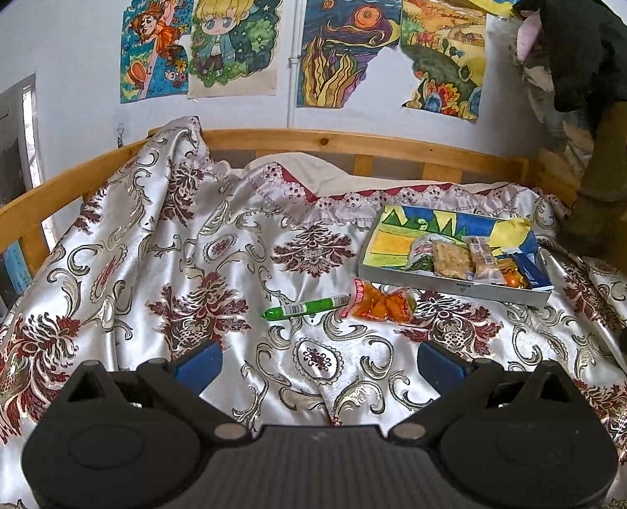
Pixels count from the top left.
Estimate depth: the spot at (x=183, y=472). I need it in mm. Leave out the unit. 42
Estimate depth: the spot at (x=544, y=428). I need it in mm. Leave out the unit. 46
Estimate depth: the spot at (x=542, y=163). I need it in mm. Leave out the unit. 713
Estimate depth: the spot at (x=483, y=364). I need it in mm. Leave out the unit. 86
Estimate depth: the spot at (x=119, y=88). I need it in mm. Leave out the unit. 715
Estimate depth: the spot at (x=251, y=291). I need it in mm. Leave out the unit. 429
How far does the camera sit from the spot at (x=244, y=34)? I need it in mm. Leave out the unit. 663
